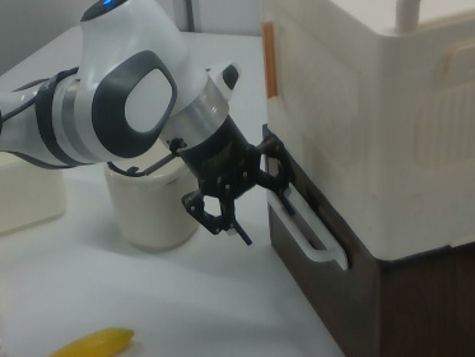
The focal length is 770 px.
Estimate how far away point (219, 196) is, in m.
0.93
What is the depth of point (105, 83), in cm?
74.1
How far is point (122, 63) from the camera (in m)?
0.76
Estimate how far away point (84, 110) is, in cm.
74.2
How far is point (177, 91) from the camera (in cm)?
81.2
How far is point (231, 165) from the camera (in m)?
0.88
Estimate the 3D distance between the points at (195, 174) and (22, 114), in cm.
21.5
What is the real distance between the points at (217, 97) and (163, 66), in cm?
9.0
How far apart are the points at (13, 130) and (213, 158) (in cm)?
22.4
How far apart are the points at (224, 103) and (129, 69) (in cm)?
14.9
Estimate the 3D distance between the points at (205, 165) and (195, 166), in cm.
1.4
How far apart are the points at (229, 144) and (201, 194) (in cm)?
8.3
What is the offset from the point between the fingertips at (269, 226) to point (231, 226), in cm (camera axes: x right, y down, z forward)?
-5.1, -0.1, -3.1
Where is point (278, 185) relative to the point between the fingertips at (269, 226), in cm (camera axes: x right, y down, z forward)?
0.5, -5.1, -4.0
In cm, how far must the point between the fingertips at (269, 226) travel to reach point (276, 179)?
6.6
